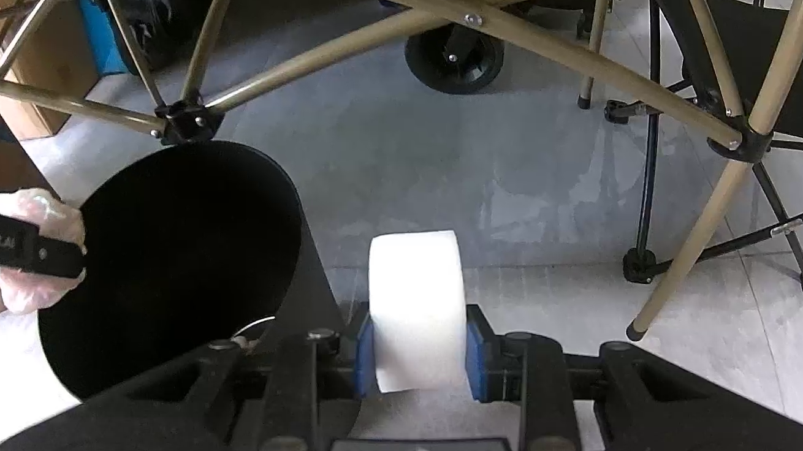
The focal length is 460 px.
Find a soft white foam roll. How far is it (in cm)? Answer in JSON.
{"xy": [417, 297], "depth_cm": 12.7}
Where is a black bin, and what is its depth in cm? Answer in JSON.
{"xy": [198, 239], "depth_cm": 39.1}
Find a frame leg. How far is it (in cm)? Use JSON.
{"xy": [787, 68], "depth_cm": 20.4}
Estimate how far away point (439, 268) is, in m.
0.133
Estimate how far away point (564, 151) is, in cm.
68.3
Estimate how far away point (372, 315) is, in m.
0.124
